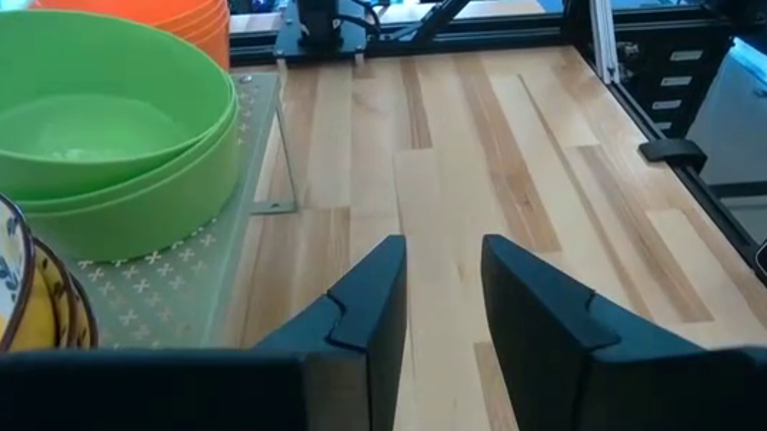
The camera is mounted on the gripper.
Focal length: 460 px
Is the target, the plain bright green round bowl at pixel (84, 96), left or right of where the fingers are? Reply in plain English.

Horizontally, the plain bright green round bowl at pixel (84, 96) is offset from the gripper to the left.

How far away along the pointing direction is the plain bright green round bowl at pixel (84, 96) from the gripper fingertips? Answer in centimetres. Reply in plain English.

Along where the gripper points, the separation between its tips and the plain bright green round bowl at pixel (84, 96) is 15.5 cm.

